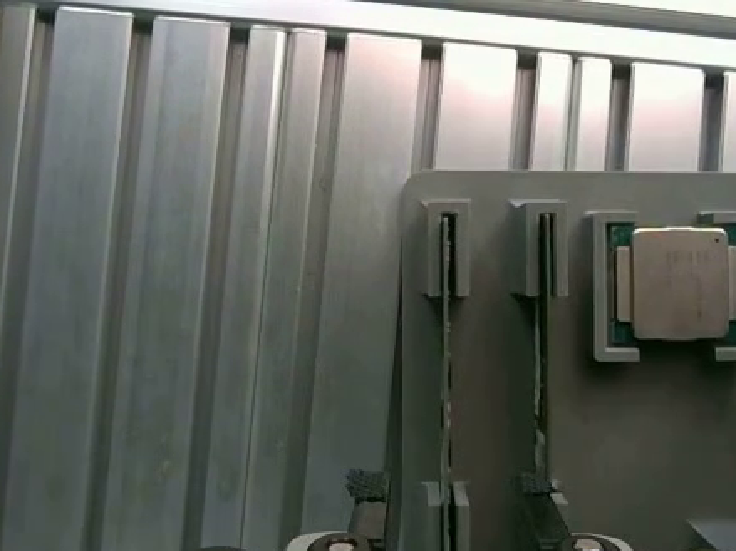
Point column 456, row 484 has a depth from the camera of twenty-six centimetres.
Measured from the camera, point column 641, row 463 is twenty-six centimetres away.
A straight line from point column 151, row 56 to point column 725, row 277 would be twenty-four centimetres long.
The distance from the camera to point column 324, row 491 is twenty-seven centimetres.
In this image, the depth of the flat grey plastic holder at column 658, row 473 is roughly twenty-six centimetres.
